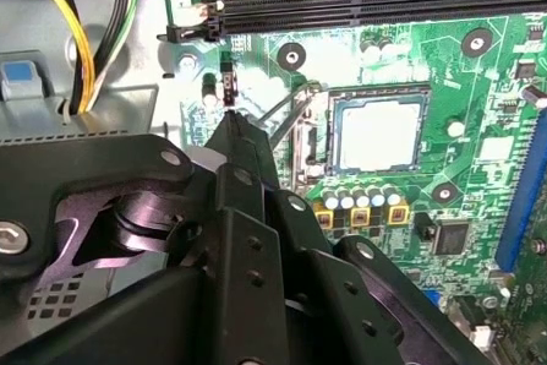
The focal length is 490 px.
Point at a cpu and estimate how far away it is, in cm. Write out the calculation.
Position in the image: (381, 139)
Endpoints: (333, 135), (419, 130)
Apparent size = √((419 - 333)² + (135 - 130)²) = 86 px
Real size ≈ 3.8 cm
Depth = focal length · real size / apparent size = 490 · 3.8 / 86 = 21.7 cm
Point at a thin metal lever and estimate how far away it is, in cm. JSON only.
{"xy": [291, 121], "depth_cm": 21.6}
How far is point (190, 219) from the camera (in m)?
0.114
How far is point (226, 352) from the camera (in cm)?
6.7
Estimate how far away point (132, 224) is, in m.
0.114
